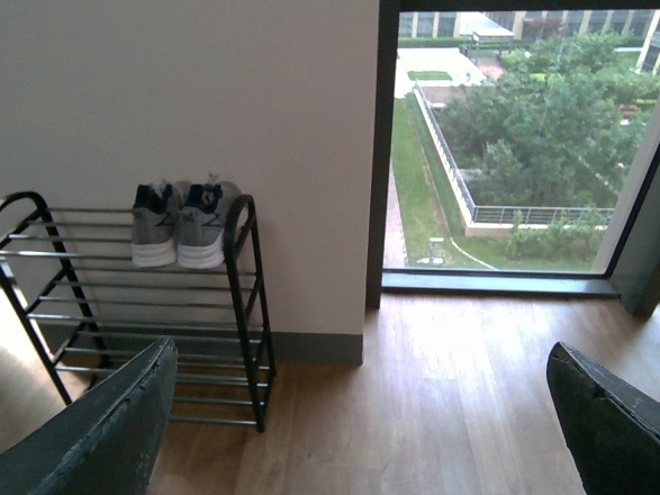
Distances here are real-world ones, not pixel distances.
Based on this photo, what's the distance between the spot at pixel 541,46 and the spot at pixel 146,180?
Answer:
About 0.914 m
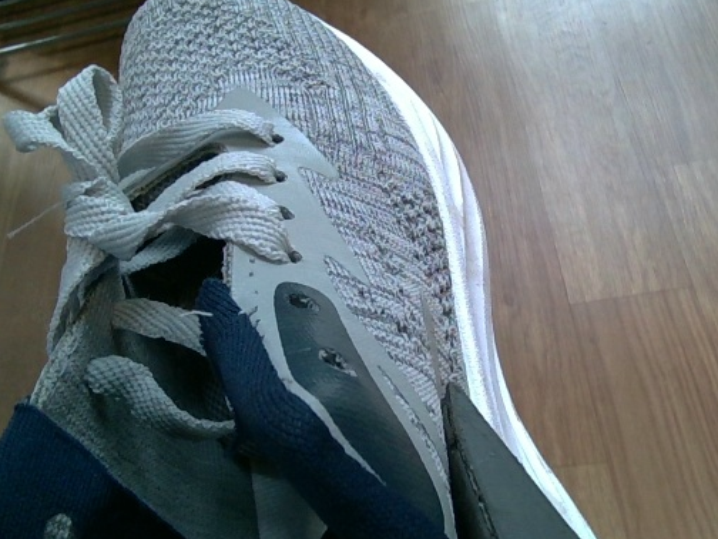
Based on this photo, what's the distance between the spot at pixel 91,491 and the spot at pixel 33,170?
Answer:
About 0.866 m
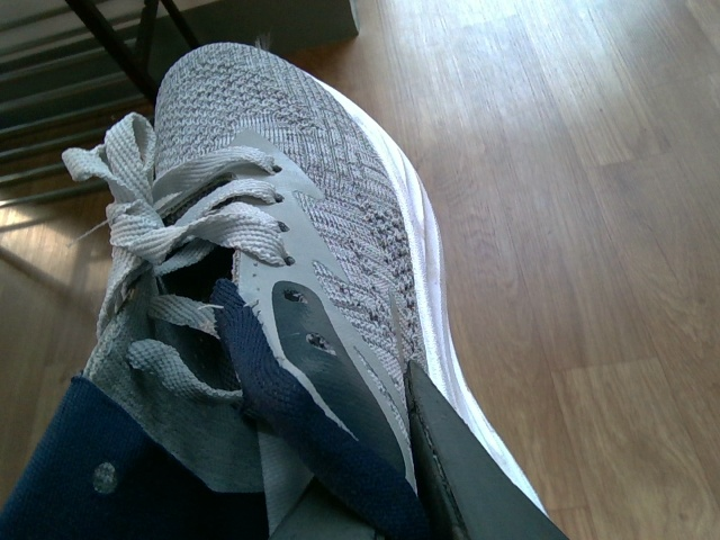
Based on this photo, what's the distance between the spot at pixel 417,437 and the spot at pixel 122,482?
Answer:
About 0.054 m
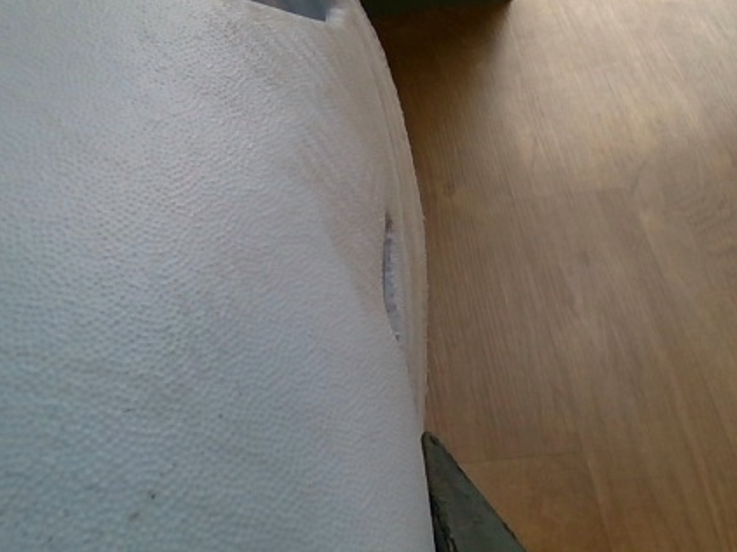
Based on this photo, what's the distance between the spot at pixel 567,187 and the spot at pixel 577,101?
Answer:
About 0.121 m
